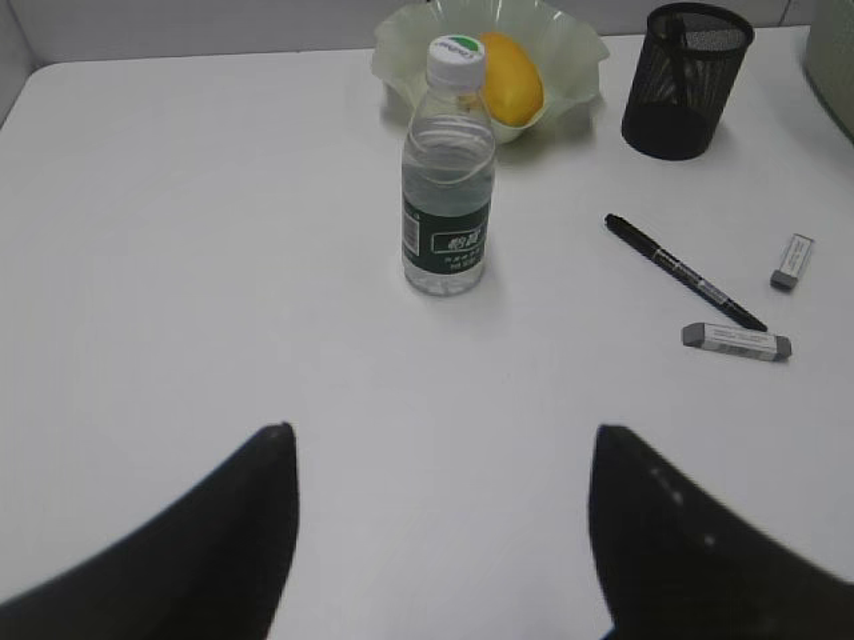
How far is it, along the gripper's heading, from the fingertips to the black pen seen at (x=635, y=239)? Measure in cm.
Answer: Estimated 37.9 centimeters.
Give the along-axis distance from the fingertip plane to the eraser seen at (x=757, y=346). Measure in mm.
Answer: That'd be 290 millimeters.
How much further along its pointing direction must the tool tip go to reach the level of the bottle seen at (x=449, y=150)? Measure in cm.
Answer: The bottle seen at (x=449, y=150) is 28.2 centimeters ahead.
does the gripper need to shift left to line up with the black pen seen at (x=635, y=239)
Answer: nope
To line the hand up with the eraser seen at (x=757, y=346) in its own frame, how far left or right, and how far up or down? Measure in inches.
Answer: The alignment correction needed for the eraser seen at (x=757, y=346) in the gripper frame is 8.2 inches to the right and 4.2 inches down.
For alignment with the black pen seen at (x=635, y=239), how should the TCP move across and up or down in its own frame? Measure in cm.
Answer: Go 15.2 centimeters to the right and 6.2 centimeters down.
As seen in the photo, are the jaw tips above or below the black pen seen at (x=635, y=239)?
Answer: The jaw tips appear below the black pen seen at (x=635, y=239) in the photo.
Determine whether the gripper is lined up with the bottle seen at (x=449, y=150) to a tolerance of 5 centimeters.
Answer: yep
